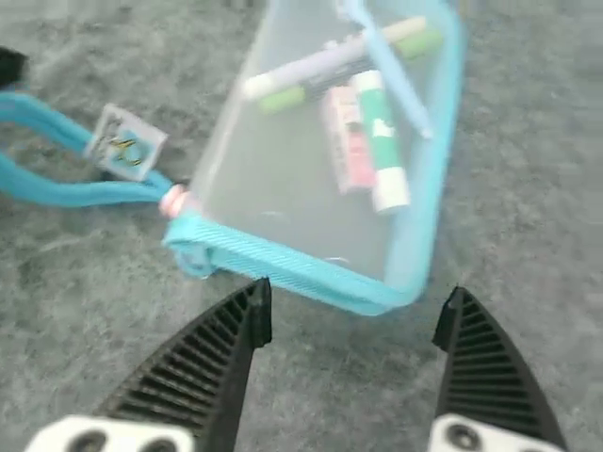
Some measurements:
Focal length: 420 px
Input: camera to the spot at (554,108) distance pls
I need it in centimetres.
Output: 30.3
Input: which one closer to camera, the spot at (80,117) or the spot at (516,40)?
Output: spot at (80,117)
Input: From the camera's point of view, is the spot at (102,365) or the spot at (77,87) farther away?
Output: spot at (77,87)
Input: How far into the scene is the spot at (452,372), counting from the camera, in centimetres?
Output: 9.4
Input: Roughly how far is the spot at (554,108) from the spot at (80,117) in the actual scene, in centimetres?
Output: 30.4
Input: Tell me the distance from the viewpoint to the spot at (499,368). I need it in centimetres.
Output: 9.3
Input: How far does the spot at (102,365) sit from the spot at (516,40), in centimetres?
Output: 34.0
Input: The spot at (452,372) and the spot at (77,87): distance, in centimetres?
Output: 22.7
